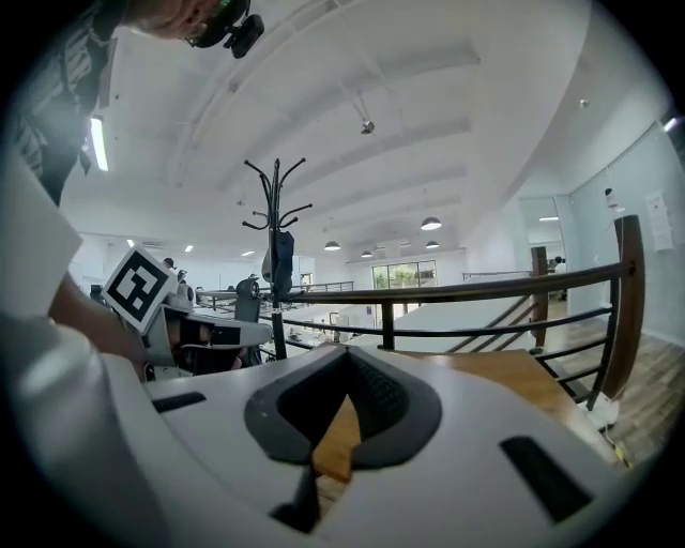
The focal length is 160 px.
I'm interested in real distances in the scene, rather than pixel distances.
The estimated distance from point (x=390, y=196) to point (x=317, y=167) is 2.21 m.
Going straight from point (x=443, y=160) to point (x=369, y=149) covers 1.72 m.
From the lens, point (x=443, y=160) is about 2.90 m away.
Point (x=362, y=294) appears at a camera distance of 0.90 m.
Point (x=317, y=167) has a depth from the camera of 3.26 m.
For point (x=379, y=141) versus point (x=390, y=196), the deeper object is point (x=390, y=196).
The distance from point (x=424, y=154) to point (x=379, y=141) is 1.05 m.
